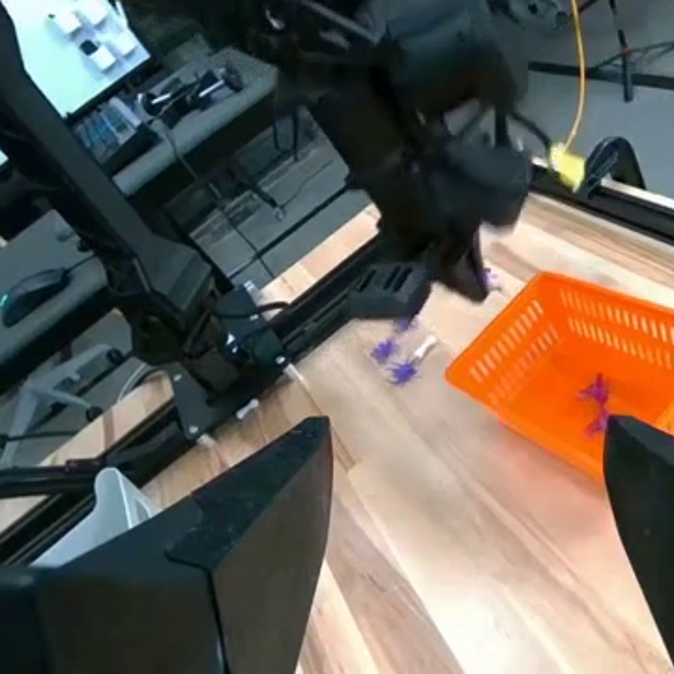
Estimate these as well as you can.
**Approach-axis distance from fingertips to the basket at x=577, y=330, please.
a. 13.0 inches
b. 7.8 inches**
a

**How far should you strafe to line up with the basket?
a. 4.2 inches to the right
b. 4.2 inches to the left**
a

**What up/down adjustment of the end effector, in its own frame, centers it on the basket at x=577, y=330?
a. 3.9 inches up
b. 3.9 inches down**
b

